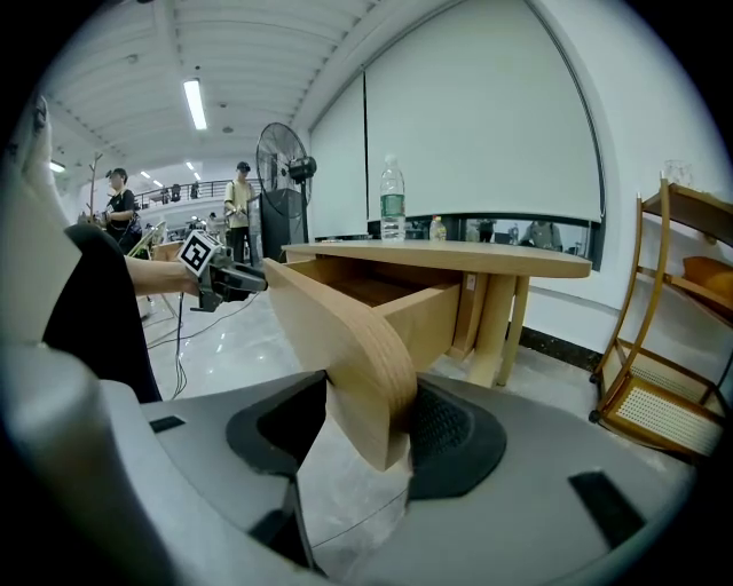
Distance, the surface at (485, 332) to the surface at (218, 284)? [cm] Format: JSON
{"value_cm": 47.2}
Distance, the surface at (502, 388) to the surface at (321, 440)? [cm] Format: JSON
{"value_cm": 59.6}
Distance, the surface at (454, 203) to the surface at (242, 315)? [cm] Format: JSON
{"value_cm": 161.7}
Give me the range from the camera to the surface at (242, 315). [cm] Format: JSON
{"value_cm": 107.5}
What depth would a depth sensor at the camera report for the surface at (321, 440)? [cm] Format: JSON
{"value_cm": 35.7}
Which has the larger depth value, the surface at (218, 284) or the surface at (502, 388)? Format: JSON
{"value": "surface at (502, 388)"}
